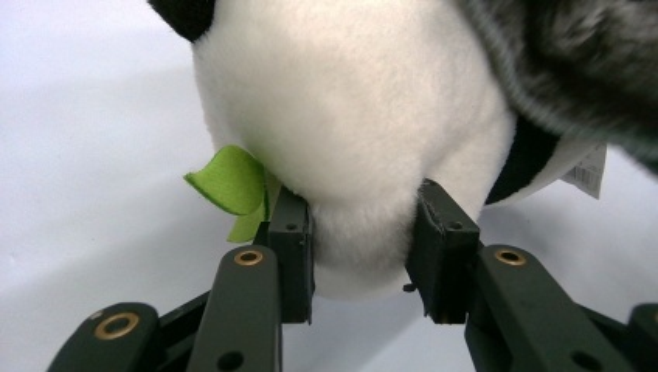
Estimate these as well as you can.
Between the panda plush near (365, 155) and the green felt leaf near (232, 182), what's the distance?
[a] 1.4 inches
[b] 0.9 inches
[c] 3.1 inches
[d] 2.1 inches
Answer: a
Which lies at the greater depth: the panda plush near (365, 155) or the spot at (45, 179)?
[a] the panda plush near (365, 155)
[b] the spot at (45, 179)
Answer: b
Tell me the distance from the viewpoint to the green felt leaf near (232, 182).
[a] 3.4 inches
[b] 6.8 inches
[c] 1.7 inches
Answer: a
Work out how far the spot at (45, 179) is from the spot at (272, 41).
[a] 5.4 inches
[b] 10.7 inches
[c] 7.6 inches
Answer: a
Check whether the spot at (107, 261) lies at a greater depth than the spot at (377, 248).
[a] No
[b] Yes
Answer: b
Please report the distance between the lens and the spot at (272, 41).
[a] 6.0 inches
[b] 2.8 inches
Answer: b
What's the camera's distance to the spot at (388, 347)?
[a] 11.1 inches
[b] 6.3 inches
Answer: b
